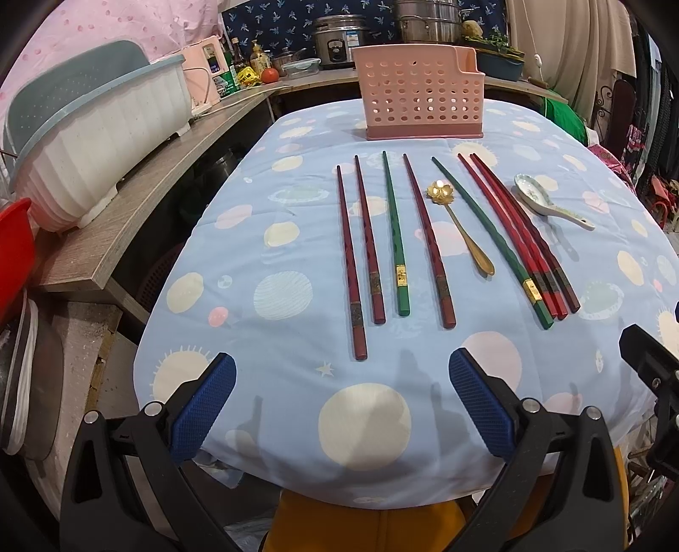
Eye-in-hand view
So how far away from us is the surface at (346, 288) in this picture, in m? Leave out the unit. 0.191
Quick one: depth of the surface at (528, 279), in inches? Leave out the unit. 6.3
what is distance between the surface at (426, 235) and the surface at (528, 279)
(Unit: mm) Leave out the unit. 93
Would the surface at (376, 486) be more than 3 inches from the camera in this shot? yes
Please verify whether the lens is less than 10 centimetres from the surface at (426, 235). no
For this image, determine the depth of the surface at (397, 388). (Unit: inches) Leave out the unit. 5.5
